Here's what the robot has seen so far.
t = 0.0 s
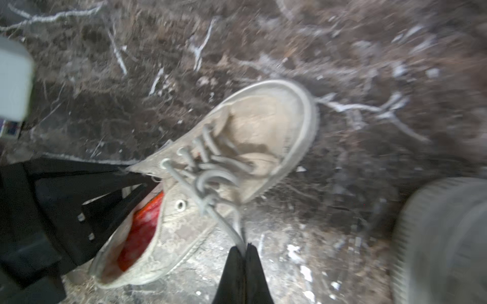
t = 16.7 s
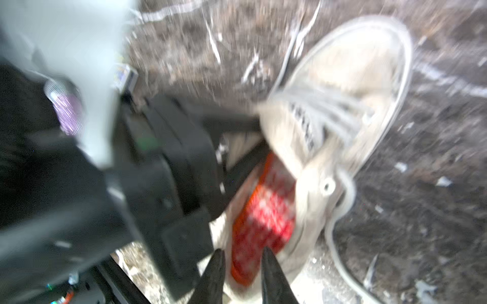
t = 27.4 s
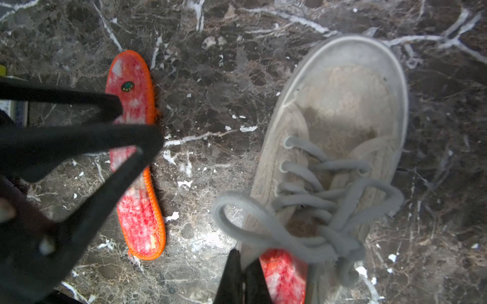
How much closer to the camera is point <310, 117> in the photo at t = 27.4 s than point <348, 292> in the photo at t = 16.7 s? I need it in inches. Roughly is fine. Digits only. 1
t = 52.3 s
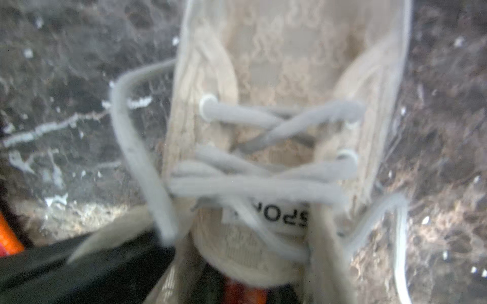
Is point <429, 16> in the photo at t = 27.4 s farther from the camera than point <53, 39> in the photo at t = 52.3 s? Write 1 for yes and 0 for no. 1
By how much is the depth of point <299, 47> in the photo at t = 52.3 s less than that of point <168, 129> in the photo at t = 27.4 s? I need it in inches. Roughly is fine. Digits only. 5
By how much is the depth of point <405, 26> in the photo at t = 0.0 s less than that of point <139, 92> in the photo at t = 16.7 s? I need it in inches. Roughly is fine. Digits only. 5
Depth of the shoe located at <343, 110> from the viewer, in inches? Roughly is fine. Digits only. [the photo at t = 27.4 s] 5
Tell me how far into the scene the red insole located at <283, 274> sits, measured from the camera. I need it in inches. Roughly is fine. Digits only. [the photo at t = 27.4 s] 4
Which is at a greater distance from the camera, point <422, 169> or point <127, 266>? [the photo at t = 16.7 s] point <127, 266>
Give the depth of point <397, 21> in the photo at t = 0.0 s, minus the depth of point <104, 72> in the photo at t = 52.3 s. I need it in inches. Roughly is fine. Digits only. 3
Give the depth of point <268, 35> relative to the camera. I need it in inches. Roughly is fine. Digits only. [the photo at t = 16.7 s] 9
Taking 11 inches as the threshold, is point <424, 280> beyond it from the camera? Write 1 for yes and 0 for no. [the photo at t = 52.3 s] 0
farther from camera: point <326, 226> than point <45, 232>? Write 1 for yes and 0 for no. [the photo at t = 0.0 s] 1
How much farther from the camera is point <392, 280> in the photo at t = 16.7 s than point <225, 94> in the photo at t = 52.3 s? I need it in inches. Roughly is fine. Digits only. 3
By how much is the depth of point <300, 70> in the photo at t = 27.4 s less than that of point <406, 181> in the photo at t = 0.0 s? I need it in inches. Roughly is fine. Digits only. 2
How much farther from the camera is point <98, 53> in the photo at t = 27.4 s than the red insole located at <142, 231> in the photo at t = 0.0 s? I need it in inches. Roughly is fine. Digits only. 3
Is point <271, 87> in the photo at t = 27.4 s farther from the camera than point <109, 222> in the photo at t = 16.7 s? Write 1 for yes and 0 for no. 1
